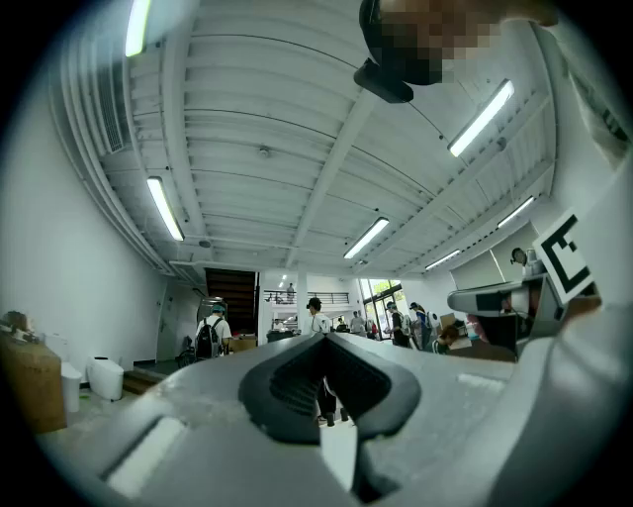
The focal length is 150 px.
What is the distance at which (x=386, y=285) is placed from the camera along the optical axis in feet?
15.405

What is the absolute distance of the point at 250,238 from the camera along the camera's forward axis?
2.608 meters

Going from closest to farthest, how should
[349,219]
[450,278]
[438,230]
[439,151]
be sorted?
[439,151] < [349,219] < [438,230] < [450,278]

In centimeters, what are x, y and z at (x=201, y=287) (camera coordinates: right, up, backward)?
(-341.9, -86.2, -354.4)

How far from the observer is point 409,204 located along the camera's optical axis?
218.9 cm

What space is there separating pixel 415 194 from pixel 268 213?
2.300 m

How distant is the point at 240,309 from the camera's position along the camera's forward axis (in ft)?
10.849

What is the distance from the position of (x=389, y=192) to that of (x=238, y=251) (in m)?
2.969

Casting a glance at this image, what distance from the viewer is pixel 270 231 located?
8.256 feet

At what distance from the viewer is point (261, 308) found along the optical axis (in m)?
2.988

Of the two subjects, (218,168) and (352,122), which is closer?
(352,122)

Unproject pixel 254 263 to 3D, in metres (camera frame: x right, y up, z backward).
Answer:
(-1.356, -0.132, -2.888)

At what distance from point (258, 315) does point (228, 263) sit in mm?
1219

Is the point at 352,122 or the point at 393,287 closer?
the point at 352,122

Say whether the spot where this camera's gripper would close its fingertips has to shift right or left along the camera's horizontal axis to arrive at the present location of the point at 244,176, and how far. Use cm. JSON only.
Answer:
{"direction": "left", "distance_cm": 93.1}

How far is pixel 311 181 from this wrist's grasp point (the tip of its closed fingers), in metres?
1.933

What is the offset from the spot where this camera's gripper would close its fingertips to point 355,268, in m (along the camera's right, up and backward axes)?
(0.871, -0.240, -3.650)

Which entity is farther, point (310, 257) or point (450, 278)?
point (450, 278)

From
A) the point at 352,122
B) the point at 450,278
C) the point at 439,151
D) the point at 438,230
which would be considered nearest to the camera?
the point at 352,122

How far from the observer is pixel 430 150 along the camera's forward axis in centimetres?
135.8

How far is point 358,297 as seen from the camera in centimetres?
440.2

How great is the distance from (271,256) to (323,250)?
1.139 metres

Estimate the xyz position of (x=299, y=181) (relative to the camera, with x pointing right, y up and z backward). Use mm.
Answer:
(-276, 948, -1736)

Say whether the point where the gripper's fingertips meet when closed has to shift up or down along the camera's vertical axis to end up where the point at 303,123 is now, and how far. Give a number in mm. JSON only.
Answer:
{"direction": "up", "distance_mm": 1340}

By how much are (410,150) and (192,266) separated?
4684mm

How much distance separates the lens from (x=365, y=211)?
228.9 centimetres

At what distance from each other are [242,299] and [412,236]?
425.2 centimetres
